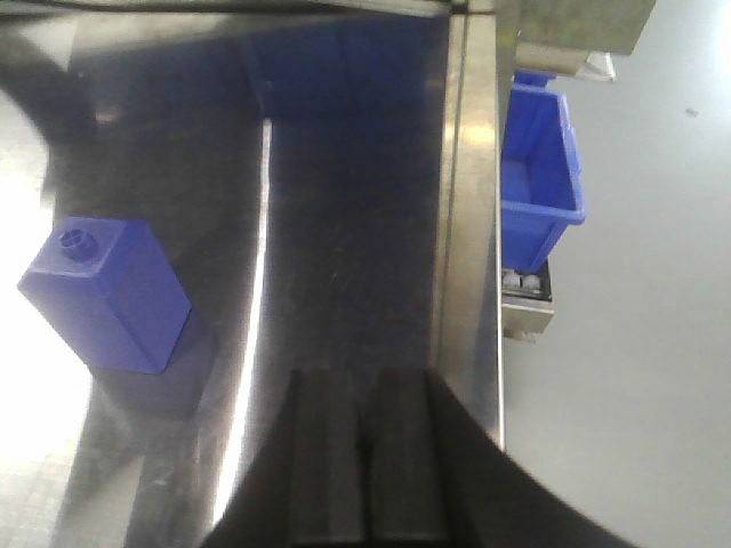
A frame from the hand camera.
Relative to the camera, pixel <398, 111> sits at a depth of 41.6 centimeters.
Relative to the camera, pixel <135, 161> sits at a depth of 40.0 centimeters.
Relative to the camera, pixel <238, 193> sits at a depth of 36.9 centimeters.
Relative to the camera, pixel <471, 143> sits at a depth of 38.4 centimeters.
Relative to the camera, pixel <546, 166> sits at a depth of 98.7 centimeters.
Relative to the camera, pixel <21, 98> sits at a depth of 46.4 centimeters.
